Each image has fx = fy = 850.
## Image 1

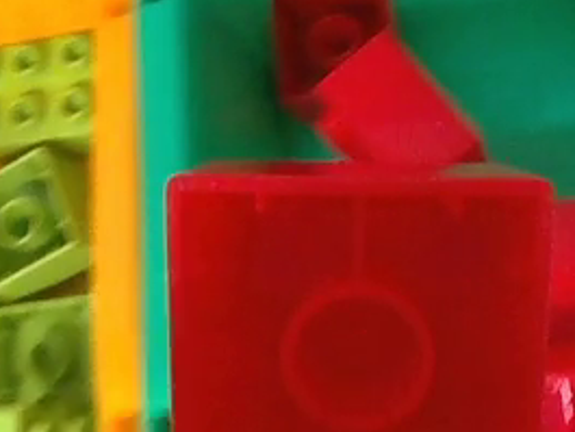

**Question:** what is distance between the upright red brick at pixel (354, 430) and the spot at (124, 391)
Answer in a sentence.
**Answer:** The vector from the upright red brick at pixel (354, 430) to the spot at (124, 391) has a length of 4.1 inches.

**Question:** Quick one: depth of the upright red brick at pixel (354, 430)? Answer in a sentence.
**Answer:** The image puts the upright red brick at pixel (354, 430) at a depth of 2.6 inches.

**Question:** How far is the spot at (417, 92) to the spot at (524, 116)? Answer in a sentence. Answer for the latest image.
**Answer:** The straight-line distance between the spot at (417, 92) and the spot at (524, 116) is 2.6 inches.

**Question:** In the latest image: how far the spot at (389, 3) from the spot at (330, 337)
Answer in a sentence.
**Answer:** The estimated distance from the spot at (330, 337) to the spot at (389, 3) is 6.5 inches.

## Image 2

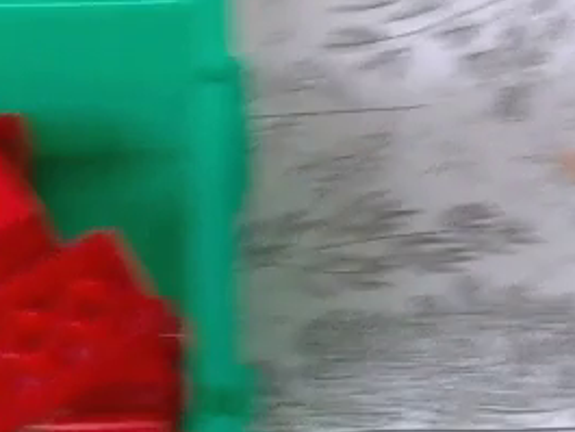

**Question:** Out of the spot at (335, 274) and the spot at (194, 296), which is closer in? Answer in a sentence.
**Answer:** Looking at the spot at (335, 274) and the spot at (194, 296), the camera sits closer to the spot at (194, 296).

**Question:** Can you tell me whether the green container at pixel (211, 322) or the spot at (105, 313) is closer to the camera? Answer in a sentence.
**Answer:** Of the green container at pixel (211, 322) and the spot at (105, 313), the camera is closer to the green container at pixel (211, 322).

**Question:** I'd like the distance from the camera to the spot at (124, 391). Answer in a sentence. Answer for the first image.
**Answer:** Along the camera's viewing axis, the spot at (124, 391) is 6.4 inches out.

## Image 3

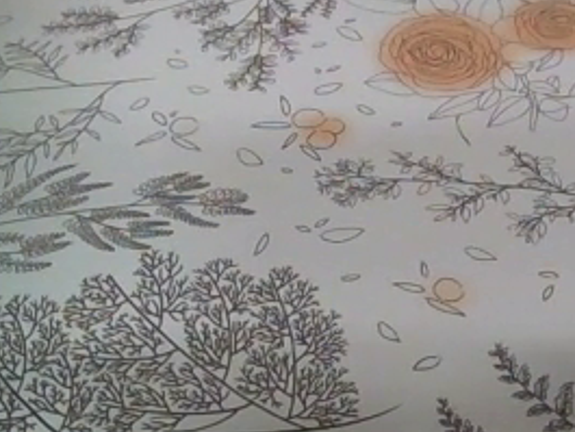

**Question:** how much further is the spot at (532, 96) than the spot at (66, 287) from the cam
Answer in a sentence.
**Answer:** Along the optical axis, the spot at (532, 96) is offset behind the spot at (66, 287) by 1.4 inches.

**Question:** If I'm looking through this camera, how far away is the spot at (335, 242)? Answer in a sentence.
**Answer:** Measured from the camera, the spot at (335, 242) is 8.7 inches away.

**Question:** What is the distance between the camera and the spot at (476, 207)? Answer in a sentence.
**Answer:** The spot at (476, 207) appears at a camera distance of 8.9 inches.

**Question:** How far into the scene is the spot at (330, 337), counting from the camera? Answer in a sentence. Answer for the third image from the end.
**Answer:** The spot at (330, 337) lies at roughly 2.6 inches from the camera.

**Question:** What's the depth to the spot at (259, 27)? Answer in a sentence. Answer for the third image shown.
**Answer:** From the lens, the spot at (259, 27) is about 11.1 inches away.

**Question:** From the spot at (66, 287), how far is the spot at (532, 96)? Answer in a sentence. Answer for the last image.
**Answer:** In the real scene, the spot at (66, 287) and the spot at (532, 96) are separated by 5.7 inches, point to point.

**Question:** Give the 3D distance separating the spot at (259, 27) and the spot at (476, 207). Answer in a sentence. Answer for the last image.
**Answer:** The 3D distance between the spot at (259, 27) and the spot at (476, 207) comes to 4.0 inches.

